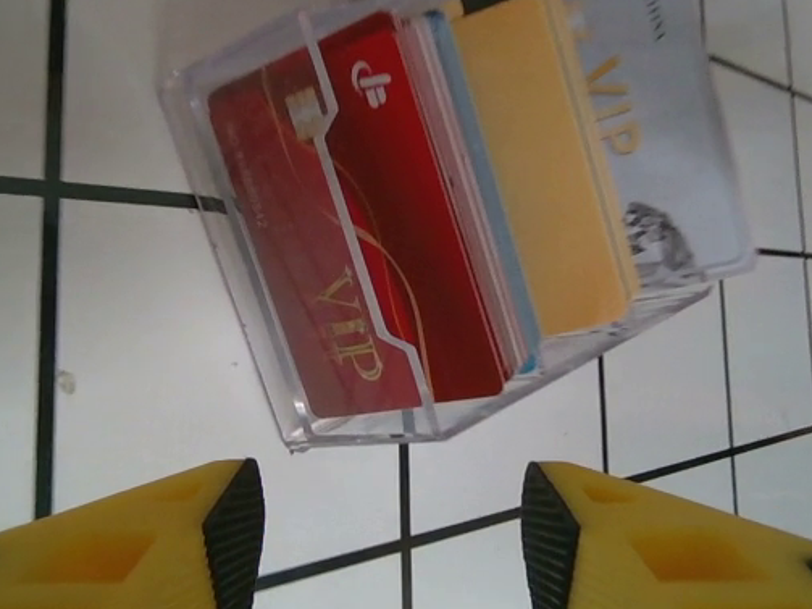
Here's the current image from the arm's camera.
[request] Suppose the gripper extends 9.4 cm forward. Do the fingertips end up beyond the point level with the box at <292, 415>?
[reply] yes
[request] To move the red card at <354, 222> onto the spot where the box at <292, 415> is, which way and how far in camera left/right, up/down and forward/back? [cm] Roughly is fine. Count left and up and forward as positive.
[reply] 2, -5, 3
